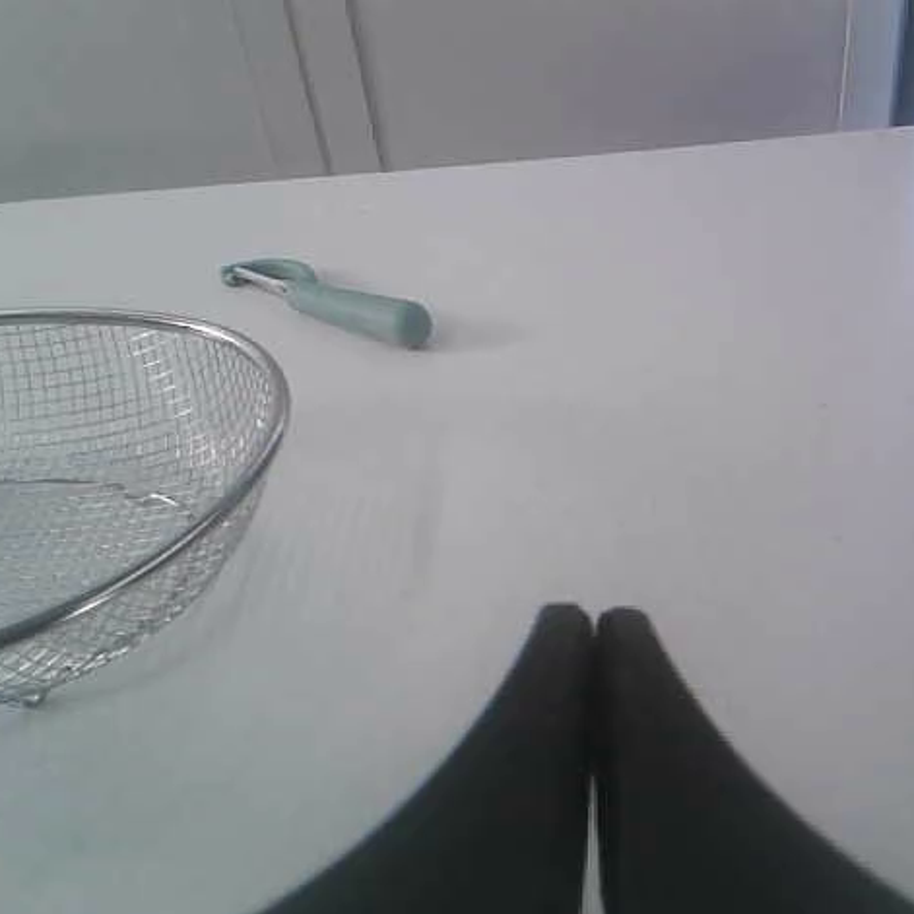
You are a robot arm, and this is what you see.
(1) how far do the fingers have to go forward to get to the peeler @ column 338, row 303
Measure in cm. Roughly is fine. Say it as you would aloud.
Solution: forty-one centimetres
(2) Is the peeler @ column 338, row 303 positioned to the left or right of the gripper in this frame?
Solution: left
